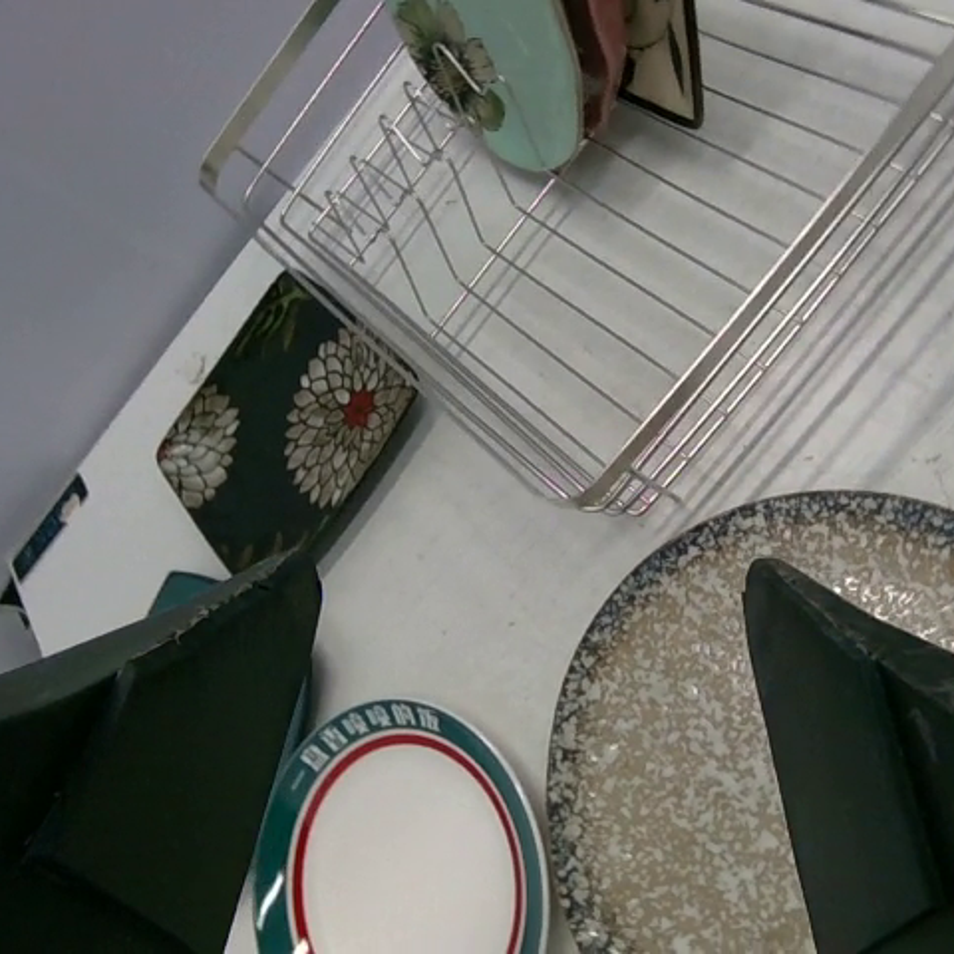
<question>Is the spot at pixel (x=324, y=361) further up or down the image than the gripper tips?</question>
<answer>up</answer>
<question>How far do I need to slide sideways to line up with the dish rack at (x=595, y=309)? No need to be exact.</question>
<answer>1 inch right</answer>
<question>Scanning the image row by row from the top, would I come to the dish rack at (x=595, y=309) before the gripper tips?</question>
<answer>yes</answer>
